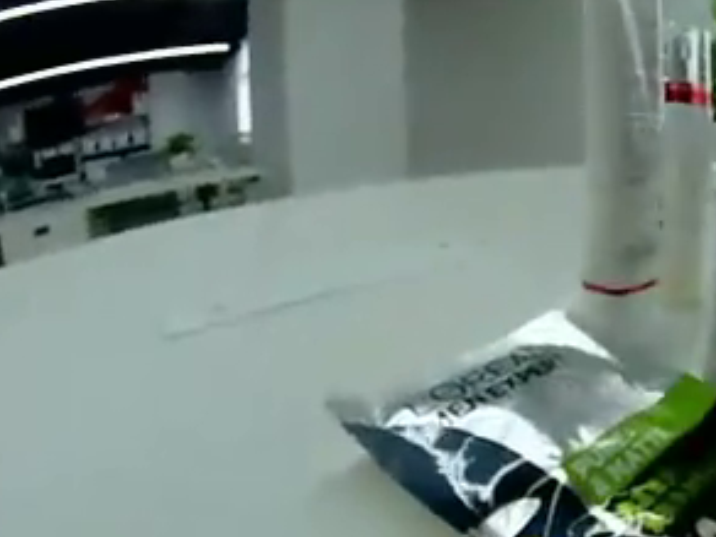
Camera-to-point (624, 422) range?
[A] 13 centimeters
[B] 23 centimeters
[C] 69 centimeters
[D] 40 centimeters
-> A
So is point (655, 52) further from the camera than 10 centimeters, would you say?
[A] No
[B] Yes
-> B
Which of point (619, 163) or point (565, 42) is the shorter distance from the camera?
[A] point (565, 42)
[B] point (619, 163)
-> B
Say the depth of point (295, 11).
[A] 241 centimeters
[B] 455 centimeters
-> A
